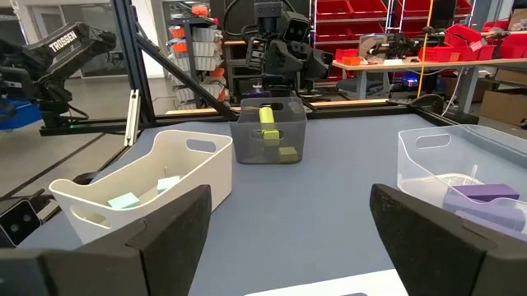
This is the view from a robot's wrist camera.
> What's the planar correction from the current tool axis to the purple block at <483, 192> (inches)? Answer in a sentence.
Move the gripper 10.7 inches to the right and 4.6 inches down.
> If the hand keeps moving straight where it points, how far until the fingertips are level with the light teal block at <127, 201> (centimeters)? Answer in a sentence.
Depth-wise, along the approach, the light teal block at <127, 201> lies in front of the fingers by 20.3 centimeters.
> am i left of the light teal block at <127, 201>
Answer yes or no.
no
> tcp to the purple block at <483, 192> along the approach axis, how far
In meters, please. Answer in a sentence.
Along where the gripper points, the separation between its tips and the purple block at <483, 192> is 0.203 meters.
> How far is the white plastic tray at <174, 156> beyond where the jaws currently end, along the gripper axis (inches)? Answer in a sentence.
The fingertips would draw even with the white plastic tray at <174, 156> after a forward move of 12.1 inches.
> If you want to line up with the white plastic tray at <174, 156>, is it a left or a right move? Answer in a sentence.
Measured against the claw, the white plastic tray at <174, 156> lies left.
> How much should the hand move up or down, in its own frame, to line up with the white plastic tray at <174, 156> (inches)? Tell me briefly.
It's 4.3 inches down.
